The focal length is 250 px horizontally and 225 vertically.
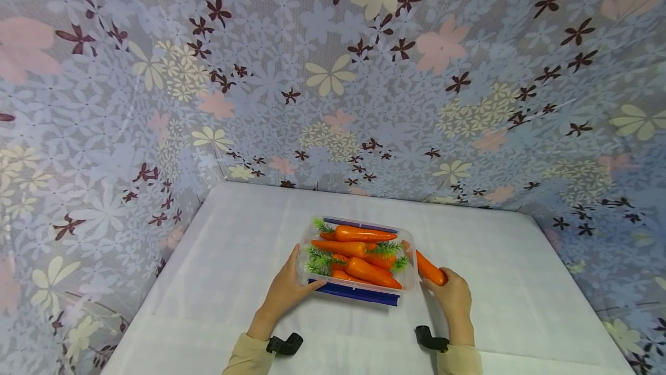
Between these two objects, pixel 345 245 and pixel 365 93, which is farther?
pixel 345 245

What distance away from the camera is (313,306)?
55.1 centimetres

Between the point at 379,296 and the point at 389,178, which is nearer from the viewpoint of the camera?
the point at 379,296

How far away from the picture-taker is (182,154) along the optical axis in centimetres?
59.1

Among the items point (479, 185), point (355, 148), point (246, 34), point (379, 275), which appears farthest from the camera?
point (479, 185)

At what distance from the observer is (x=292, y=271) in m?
0.52

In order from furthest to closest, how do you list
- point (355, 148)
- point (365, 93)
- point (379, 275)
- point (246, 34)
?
point (355, 148), point (379, 275), point (365, 93), point (246, 34)

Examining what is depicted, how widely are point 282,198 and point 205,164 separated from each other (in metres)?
0.24

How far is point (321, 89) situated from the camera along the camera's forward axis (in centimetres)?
49.4

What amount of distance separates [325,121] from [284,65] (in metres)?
0.15

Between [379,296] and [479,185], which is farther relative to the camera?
[479,185]

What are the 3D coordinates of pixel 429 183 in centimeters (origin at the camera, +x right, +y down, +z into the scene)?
(29.0, -1.0, 69.9)

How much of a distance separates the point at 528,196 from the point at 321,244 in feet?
2.07

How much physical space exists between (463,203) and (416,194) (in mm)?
166

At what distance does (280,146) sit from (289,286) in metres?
0.37

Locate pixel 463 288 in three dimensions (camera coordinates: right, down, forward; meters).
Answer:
(0.286, 0.234, 0.520)

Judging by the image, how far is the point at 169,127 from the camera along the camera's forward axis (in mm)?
522

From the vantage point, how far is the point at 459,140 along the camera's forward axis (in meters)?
0.58

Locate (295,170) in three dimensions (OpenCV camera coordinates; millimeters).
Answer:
(-86, -53, 729)

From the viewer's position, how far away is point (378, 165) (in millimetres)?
670

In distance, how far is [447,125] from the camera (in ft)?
1.78

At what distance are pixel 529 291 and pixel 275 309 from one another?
596 mm

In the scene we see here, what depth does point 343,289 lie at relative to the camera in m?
0.51
